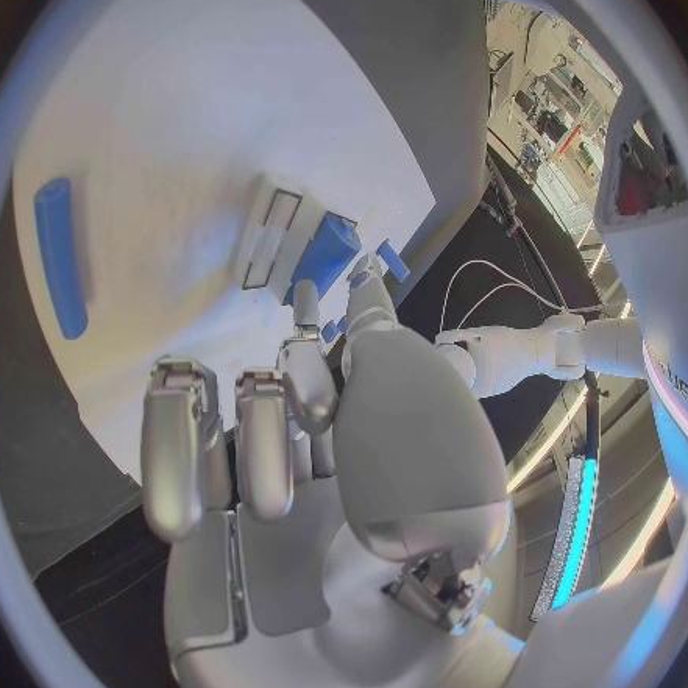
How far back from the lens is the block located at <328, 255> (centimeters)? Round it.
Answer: ~13 cm
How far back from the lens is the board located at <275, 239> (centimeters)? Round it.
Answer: ~11 cm
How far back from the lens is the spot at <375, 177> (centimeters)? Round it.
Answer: ~15 cm
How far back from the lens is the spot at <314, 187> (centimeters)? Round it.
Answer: ~12 cm
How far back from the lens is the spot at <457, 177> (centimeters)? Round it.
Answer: ~26 cm
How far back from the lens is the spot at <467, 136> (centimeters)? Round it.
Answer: ~19 cm
